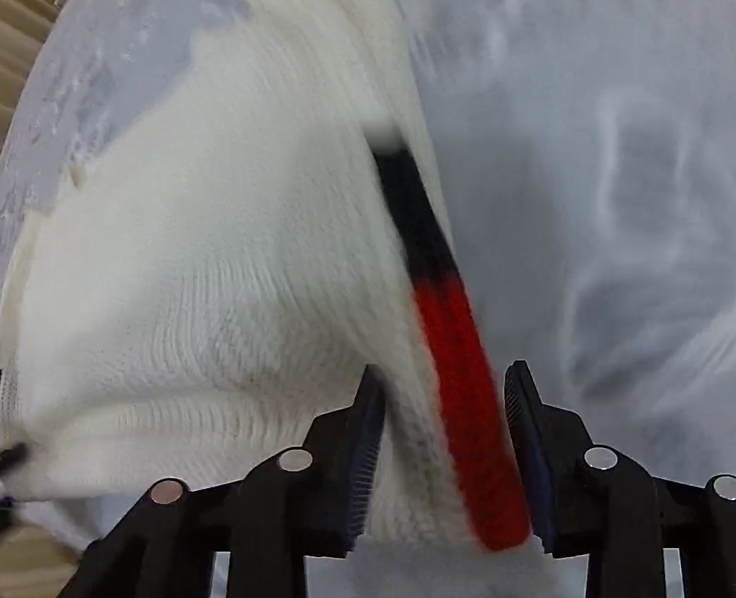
### I'd like the distance from the camera to the point at (x=89, y=114).
38.7 cm

### distance camera the point at (x=469, y=119)
16.2 cm

### How far back from the lens is the point at (x=656, y=217)?
12.2 cm

### Depth estimate for the point at (x=489, y=524), please.
12.5 cm

### What depth does the camera see the point at (x=534, y=236) at?
14.3 cm

### Along the viewing direction, how far away is the point at (x=452, y=570)?
14.0 cm

### Guess how far the point at (x=679, y=33) is from the lens.
12.1 cm

